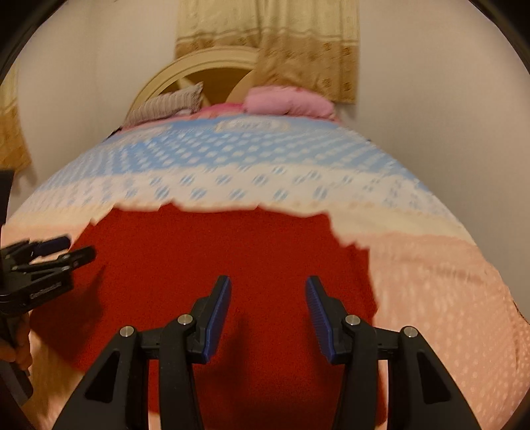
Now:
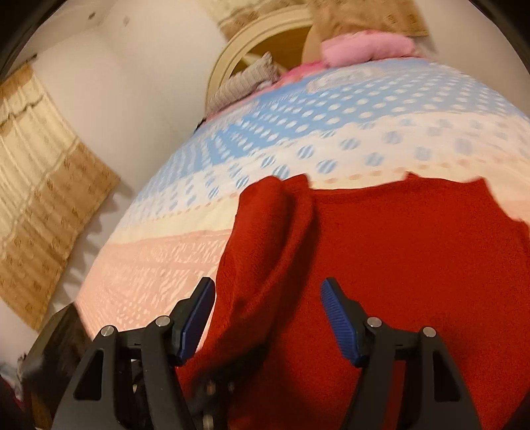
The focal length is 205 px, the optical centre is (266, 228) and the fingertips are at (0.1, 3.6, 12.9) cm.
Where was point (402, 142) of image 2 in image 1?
[267, 184]
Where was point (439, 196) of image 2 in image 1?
[280, 225]
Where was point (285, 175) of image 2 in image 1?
[164, 195]
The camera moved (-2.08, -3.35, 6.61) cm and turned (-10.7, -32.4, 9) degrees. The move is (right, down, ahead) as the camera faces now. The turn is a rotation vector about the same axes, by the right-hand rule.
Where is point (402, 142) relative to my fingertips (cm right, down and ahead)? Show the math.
Match in image 1: (267, 184)
Lens distortion: too large to triangulate
Estimated depth ~ 22.1 cm
Right of the camera ~ 19.2 cm
Down from the camera ~ -12.1 cm
Offset = (right, down, depth) - fingertips = (19.2, -12.1, 22.1) - (0.1, 3.6, 12.9) = (19.1, -15.7, 9.2) cm
Between the fingers? no
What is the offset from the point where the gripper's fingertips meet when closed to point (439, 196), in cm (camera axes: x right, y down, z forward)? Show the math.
Match in image 1: (280, 225)
Lens distortion: too large to triangulate
Estimated depth ~ 14.9 cm
Right of the camera ~ 17.6 cm
Down from the camera ~ -3.2 cm
Offset = (right, down, depth) - fingertips = (17.6, -3.2, 14.9) - (0.1, 3.6, 12.9) = (17.5, -6.8, 2.0) cm
Between the fingers? no
